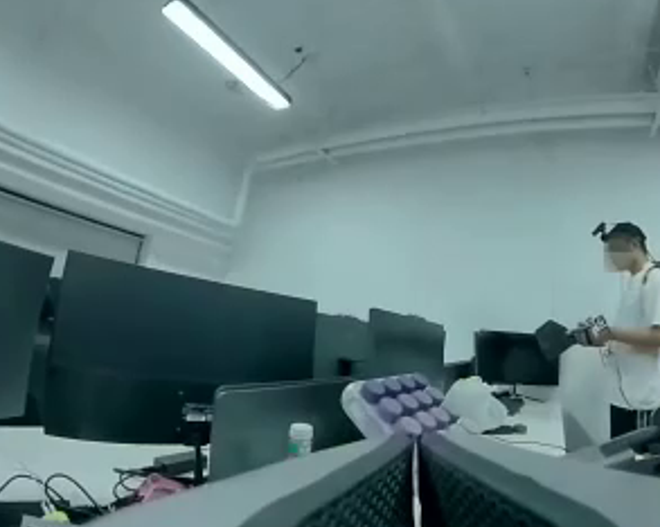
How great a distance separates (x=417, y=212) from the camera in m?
2.77

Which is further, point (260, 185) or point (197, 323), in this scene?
point (260, 185)

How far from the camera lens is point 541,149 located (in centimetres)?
230.4

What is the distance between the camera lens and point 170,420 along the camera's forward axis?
670 mm

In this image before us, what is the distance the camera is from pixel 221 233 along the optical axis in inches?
142.45

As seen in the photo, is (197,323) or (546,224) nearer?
(197,323)

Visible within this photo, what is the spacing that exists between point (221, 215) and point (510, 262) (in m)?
2.77

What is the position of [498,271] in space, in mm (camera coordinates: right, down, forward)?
(1230, 55, 2296)

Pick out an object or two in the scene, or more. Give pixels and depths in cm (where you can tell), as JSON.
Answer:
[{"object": "person", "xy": [643, 325]}, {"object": "calculator", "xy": [402, 406], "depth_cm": 21.8}]

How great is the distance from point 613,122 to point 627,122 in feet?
0.33

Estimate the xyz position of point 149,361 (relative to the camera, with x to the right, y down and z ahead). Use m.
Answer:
(-0.379, 0.198, 0.684)

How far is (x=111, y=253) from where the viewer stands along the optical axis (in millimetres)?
3095

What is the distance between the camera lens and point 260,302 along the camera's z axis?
2.803 ft

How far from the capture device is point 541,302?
2.08m

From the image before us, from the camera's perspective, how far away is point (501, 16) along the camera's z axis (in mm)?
1970

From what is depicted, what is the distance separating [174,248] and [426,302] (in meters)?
2.54

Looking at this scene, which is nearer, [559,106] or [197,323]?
[197,323]

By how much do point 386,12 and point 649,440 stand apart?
2848mm
